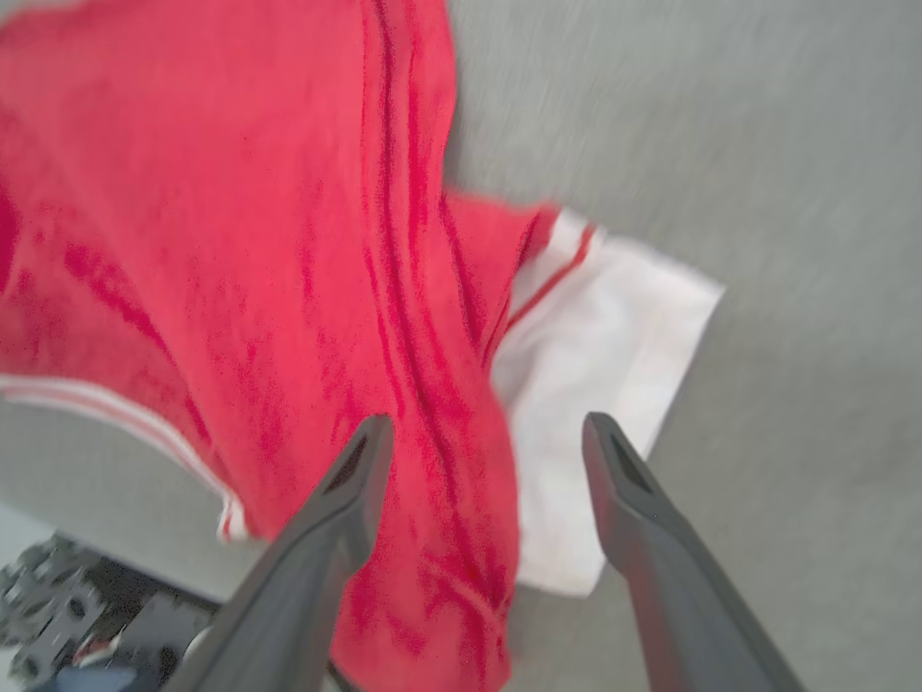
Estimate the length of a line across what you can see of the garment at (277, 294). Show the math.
Physical size: about 20.5 cm
Edge pixels: (160, 450), (453, 61)
Apparent size = sqrt((453 - 160)^2 + (450 - 61)^2) = 487 px
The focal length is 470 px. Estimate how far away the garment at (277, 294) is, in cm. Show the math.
Depth = focal length * physical size / apparent size = 470 * 20.5 / 487 = 19.8 cm
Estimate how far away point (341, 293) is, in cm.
18.5
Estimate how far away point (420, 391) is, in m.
0.18
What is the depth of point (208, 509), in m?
0.20
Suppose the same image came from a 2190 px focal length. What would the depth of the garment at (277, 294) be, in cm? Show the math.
Depth = focal length * physical size / apparent size = 2190 * 20.5 / 487 = 92.2 cm
